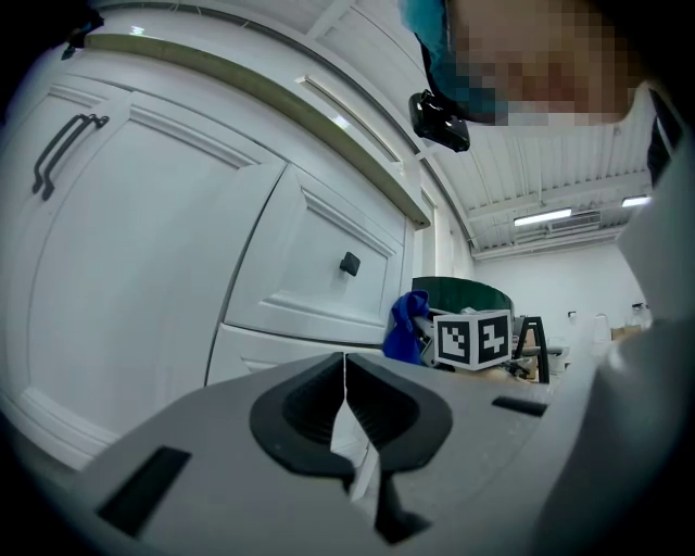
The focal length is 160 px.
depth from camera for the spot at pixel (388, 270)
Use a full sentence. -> The range from the camera to the spot at pixel (388, 270) is 12.8 inches.
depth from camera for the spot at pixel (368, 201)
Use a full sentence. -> The range from the camera to the spot at pixel (368, 201) is 12.0 inches.
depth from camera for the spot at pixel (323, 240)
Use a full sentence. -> The range from the camera to the spot at pixel (323, 240) is 9.2 inches.
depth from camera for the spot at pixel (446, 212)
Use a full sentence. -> The range from the camera to the spot at pixel (446, 212) is 101.7 inches.
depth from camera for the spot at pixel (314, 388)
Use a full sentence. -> The range from the camera to the spot at pixel (314, 388) is 2.8 inches.
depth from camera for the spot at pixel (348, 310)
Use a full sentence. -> The range from the camera to the spot at pixel (348, 310) is 10.0 inches.
